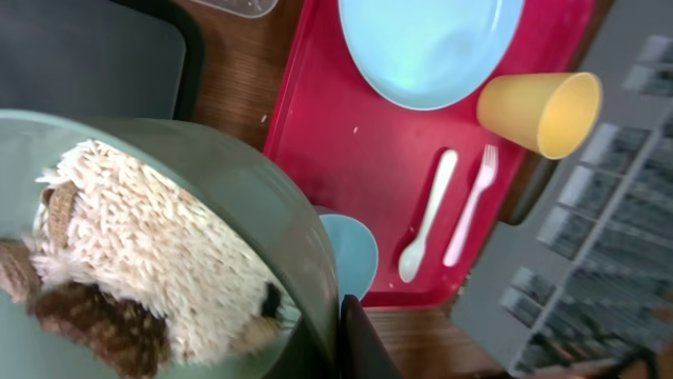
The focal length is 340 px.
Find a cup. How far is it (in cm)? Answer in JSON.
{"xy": [538, 108], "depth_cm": 28.4}
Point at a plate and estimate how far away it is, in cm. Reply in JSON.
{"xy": [428, 45], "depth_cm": 30.5}
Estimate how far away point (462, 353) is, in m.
0.542
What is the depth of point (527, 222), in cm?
42.8
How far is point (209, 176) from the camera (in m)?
0.073
